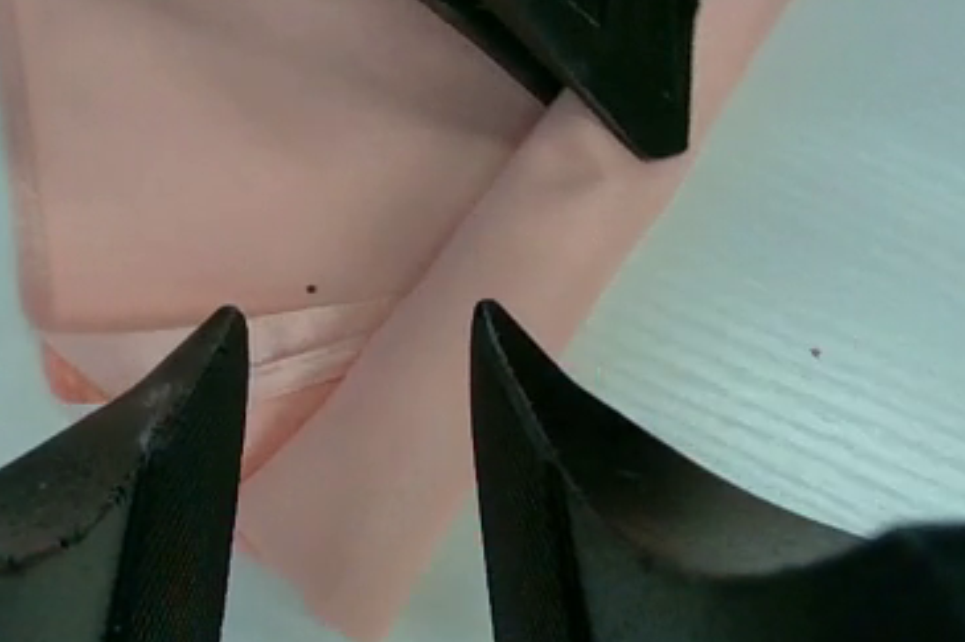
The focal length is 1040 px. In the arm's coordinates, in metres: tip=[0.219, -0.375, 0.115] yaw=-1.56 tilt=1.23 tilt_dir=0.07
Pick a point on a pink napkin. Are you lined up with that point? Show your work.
Pink napkin: pixel (249, 128)
Where the gripper would land if lowered straight down: (427, 417)
Offset right in the picture ≈ -0.047 m
Offset up in the picture ≈ 0.080 m
Picture right, in the arm's axes = (cos(yaw), sin(yaw)) = (cos(-1.56), sin(-1.56)) = (0.011, -1.000)
Picture up, in the arm's axes = (-sin(yaw), cos(yaw)) = (1.000, 0.011)
Move = offset right × picture right + offset up × picture up = -0.047 × (0.011, -1.000) + 0.080 × (1.000, 0.011) = (0.079, 0.048) m
Goal = tip + move = (0.219, -0.375) + (0.079, 0.048) = (0.298, -0.327) m
Length of the move = √(0.079² + 0.048²) = 0.092 m
Lined up (within 0.02 m)? 0.092 ≥ 0.02, so no
